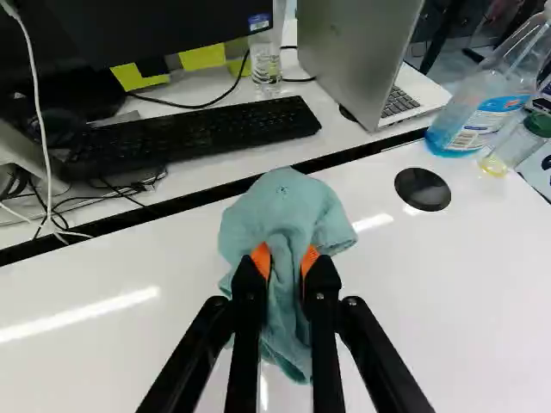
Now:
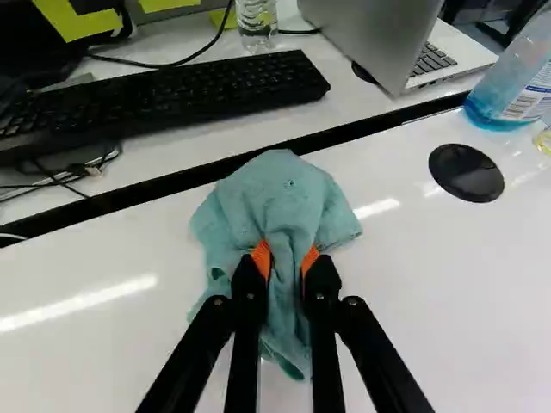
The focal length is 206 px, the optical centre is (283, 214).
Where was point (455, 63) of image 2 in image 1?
[419, 105]
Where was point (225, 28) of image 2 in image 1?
[242, 76]
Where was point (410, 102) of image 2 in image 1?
[382, 136]
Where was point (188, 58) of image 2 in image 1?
[214, 101]
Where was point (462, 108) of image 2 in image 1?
[422, 140]
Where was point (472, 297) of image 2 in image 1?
[421, 276]
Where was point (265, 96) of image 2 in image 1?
[274, 133]
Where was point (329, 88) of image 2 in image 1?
[320, 126]
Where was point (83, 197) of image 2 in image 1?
[140, 206]
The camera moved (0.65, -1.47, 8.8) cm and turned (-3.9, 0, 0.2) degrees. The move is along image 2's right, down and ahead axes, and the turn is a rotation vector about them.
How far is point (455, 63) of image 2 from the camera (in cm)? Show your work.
In image 1: (419, 105)
Lens distortion: too large to triangulate
Depth by eye ≈ 31.5 cm
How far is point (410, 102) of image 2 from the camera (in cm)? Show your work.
In image 1: (382, 136)
Lens distortion: small
With the camera's turn undone = (382, 136) rotated by (3.9, 0, -0.2) degrees = (385, 119)
Disparity in x = 385 − 410 = -25 px
Pixels from centre = 385 − 283 = 102 px
Depth = (focal length × move right − pixels from centre × move ahead) / disparity = (206 × 0.65 − 102 × 8.8) / (-25) = (133.9 − 897.6) / (-25) = -763.7 / (-25) = 30.5 cm
